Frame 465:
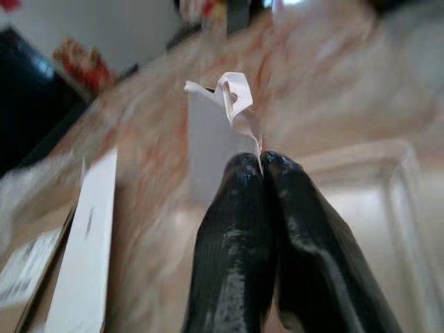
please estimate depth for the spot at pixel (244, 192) about 6.8 cm
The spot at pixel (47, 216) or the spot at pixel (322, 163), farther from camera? the spot at pixel (47, 216)
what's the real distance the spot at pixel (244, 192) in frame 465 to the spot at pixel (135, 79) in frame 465 about 69.8 cm
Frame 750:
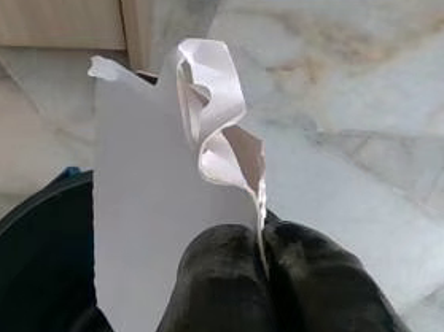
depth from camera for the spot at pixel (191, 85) about 11.7 cm
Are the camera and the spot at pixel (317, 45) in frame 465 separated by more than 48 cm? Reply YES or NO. NO
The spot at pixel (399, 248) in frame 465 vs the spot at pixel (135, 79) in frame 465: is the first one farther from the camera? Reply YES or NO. NO
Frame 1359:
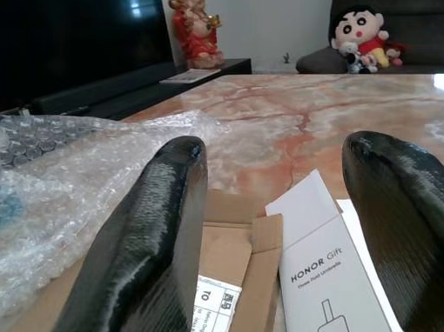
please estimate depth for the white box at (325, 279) about 21.3 cm
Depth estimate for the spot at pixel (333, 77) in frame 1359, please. about 78.4 cm
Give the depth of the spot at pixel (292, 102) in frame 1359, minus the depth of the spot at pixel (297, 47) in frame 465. 29.7 cm
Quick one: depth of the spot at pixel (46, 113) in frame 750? about 81.7 cm
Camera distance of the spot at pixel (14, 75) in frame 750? about 83.2 cm
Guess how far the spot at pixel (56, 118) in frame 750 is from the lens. about 81.6 cm
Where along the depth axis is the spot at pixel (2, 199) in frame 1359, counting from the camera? about 29.2 cm
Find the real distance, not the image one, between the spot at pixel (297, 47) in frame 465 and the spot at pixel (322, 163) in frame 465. about 20.1 cm
